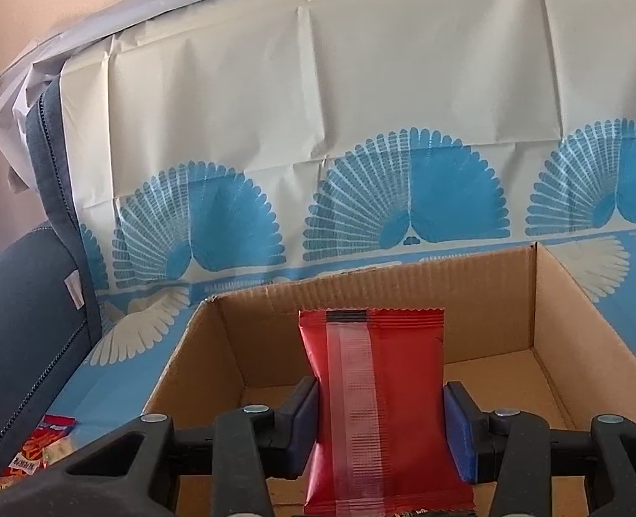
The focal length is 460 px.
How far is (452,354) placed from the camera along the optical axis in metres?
0.383

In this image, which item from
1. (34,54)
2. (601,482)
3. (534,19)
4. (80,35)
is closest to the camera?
(601,482)

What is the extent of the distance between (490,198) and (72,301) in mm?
600

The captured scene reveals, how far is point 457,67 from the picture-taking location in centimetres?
54.5

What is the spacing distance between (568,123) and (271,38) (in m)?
0.409

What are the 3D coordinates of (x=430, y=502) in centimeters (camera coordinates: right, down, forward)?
(3.0, 6.9, 11.6)

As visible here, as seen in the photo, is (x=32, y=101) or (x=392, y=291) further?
(x=32, y=101)

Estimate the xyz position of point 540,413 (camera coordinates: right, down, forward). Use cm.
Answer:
(16.3, 11.5, 30.5)

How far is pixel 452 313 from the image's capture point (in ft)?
1.198

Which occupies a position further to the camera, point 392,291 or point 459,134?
point 459,134

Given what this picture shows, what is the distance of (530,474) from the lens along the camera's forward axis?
65mm

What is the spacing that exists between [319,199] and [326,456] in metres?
0.492

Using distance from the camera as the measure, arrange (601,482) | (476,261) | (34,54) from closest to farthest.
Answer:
(601,482) → (476,261) → (34,54)

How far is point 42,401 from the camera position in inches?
19.73

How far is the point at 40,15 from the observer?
71.7cm

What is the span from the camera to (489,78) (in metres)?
0.542

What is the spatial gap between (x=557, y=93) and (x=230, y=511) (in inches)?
24.77

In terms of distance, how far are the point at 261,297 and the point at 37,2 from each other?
2.722 ft

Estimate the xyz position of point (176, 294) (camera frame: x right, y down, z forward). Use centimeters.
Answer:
(-19.9, 4.8, 63.2)

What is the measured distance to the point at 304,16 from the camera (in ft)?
1.826

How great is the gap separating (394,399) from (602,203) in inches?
22.58

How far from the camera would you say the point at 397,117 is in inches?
22.38
